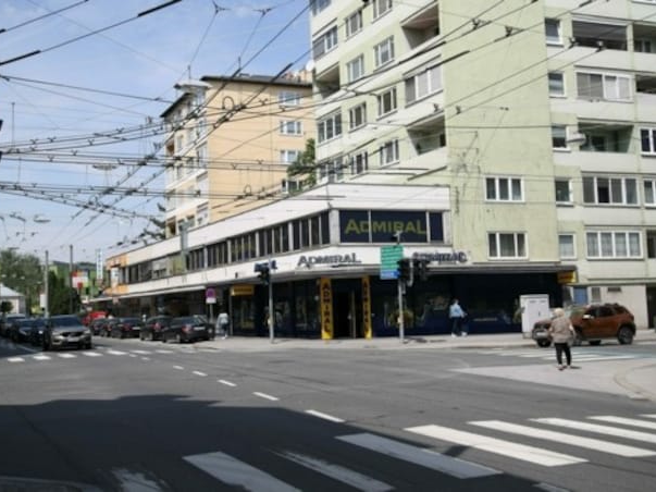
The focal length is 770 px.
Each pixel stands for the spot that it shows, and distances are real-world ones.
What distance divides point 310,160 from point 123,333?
17.8 metres

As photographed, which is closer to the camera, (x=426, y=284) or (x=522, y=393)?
(x=522, y=393)

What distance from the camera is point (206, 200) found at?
5991 cm

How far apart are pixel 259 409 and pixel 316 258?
2451 cm

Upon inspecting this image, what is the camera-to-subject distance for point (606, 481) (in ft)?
24.2

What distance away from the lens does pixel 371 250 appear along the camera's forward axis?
123ft

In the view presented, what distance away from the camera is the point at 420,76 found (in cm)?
3969

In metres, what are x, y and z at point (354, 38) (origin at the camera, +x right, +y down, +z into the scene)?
(1.49, -11.91, 44.18)

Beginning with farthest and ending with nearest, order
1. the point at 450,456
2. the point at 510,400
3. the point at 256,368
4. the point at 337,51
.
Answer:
the point at 337,51, the point at 256,368, the point at 510,400, the point at 450,456

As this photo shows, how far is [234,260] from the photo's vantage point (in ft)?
159

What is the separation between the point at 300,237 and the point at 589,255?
15374 mm

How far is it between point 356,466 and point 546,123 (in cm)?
3502

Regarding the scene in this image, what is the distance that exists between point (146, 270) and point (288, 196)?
106 feet

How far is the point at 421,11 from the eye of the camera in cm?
3881

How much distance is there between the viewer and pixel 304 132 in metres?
61.8

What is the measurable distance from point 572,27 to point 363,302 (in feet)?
60.7

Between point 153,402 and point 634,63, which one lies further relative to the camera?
point 634,63

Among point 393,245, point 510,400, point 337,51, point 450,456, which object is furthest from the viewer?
point 337,51

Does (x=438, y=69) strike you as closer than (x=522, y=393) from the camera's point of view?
No

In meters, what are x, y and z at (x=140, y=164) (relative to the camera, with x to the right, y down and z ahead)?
(-5.64, -2.44, 22.83)

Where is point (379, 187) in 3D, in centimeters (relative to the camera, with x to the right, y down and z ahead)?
(251, -287, 3791)

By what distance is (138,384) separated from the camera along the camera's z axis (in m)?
17.4

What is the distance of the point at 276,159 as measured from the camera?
60.4m
